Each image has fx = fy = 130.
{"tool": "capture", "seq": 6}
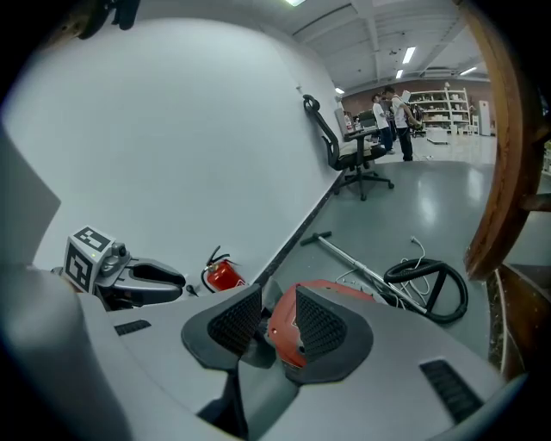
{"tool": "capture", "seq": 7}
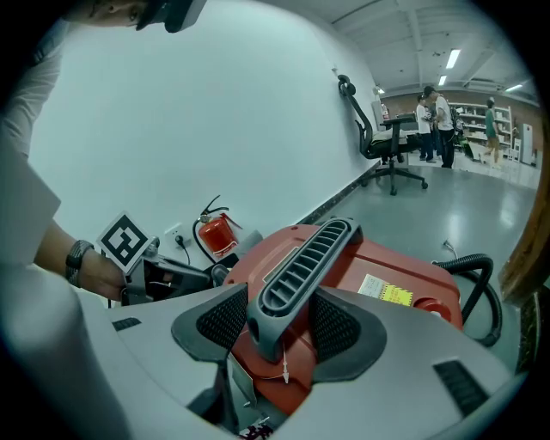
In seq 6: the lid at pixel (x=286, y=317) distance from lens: 25 cm.
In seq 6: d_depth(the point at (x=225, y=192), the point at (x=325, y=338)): 59 cm.
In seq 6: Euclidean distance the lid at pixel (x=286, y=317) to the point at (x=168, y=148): 76 cm.
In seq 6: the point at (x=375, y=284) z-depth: 53 cm.
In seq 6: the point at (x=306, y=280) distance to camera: 76 cm.
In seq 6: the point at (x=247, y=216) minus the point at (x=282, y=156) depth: -17 cm.
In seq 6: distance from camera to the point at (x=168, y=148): 43 cm.
